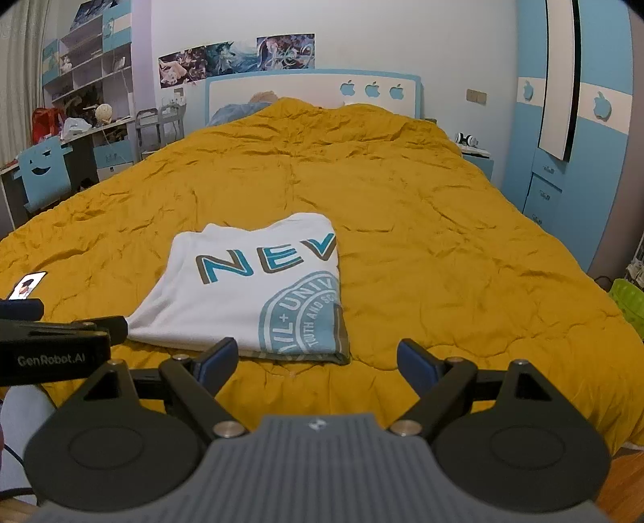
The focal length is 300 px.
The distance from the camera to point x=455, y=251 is 0.476m.
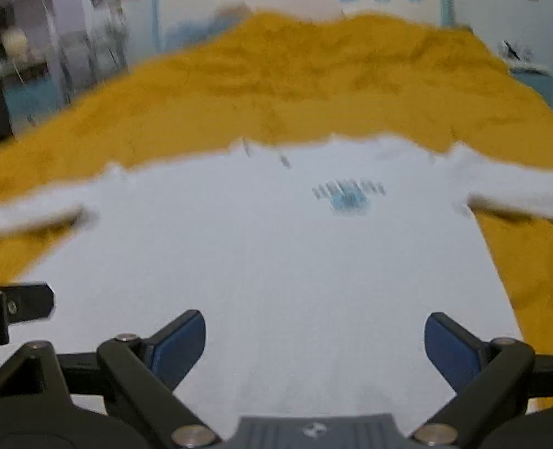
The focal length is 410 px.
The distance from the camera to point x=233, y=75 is 1.430m.
